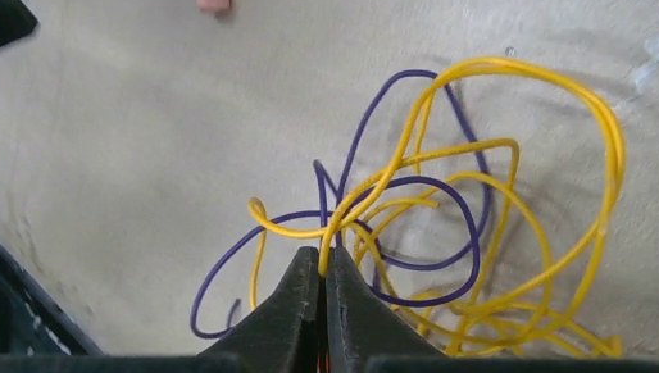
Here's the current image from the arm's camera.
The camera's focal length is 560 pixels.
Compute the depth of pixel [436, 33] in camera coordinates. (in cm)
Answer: 16.6
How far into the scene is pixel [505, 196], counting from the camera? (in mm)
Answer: 159
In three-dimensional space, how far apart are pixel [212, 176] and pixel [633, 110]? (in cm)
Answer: 16.5
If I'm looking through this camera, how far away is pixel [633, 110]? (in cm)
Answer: 13.6
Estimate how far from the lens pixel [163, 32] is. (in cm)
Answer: 24.9
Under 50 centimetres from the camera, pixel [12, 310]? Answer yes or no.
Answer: yes
